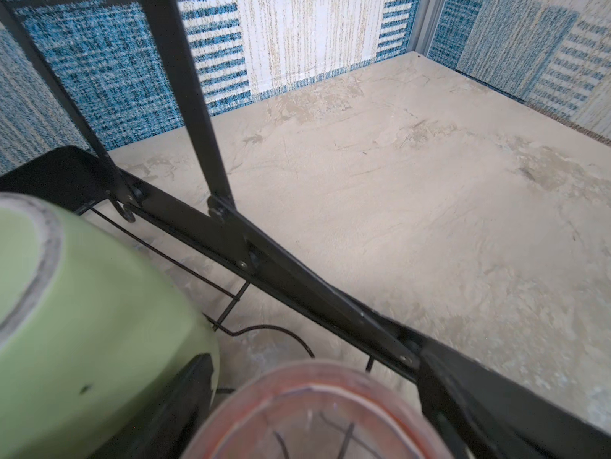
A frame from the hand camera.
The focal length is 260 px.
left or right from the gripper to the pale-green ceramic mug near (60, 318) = left
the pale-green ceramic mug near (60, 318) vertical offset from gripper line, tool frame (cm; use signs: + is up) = 4.5
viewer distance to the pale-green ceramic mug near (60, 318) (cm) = 5.6
